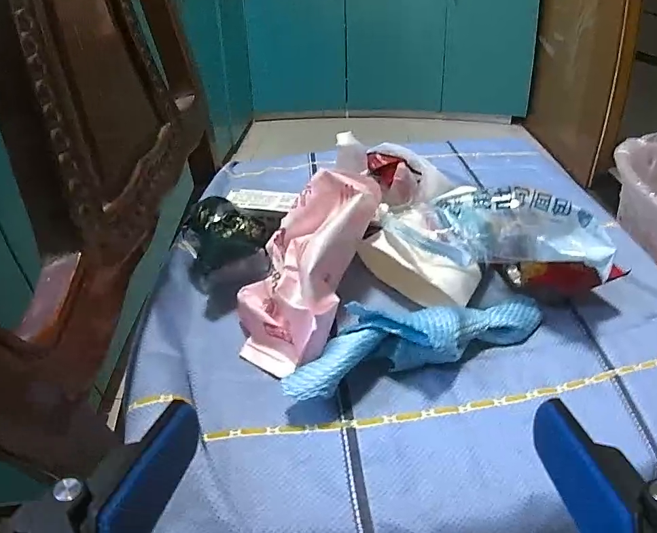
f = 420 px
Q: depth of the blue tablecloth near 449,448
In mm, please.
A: 190 millimetres
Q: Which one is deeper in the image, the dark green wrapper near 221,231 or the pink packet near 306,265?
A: The dark green wrapper
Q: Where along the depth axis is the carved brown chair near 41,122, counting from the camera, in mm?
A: 157 millimetres
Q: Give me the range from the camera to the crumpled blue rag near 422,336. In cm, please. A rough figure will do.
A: 21 centimetres
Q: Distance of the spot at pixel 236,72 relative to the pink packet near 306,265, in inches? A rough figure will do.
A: 59 inches
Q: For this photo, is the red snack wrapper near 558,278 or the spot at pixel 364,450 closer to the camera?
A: The spot at pixel 364,450
